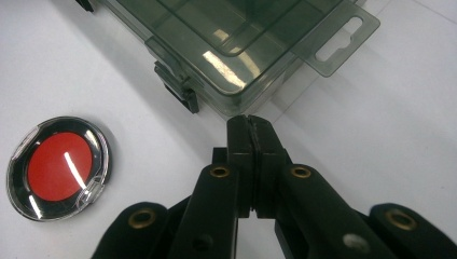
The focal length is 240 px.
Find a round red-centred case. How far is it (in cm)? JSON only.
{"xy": [59, 168], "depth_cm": 13.6}
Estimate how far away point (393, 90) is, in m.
0.139
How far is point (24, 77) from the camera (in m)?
0.165
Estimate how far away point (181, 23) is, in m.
0.102
